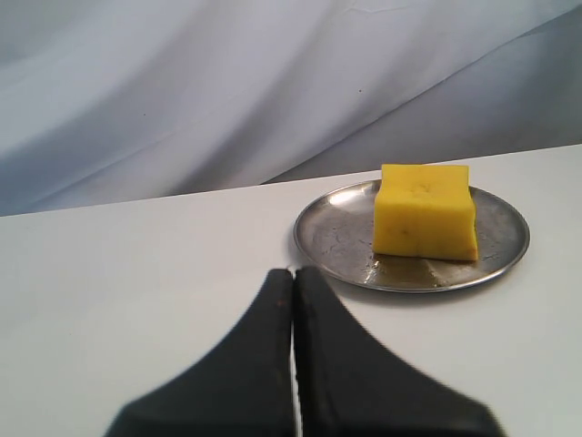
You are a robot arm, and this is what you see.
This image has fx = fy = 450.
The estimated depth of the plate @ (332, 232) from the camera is 43cm.
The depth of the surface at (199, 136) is 70cm.
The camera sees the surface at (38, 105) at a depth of 63cm.
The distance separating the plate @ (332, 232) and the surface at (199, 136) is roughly 35cm.
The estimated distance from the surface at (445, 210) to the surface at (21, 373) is 34cm.
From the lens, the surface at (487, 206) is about 42cm away.
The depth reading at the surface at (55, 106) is 64cm.
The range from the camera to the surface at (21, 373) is 33cm.
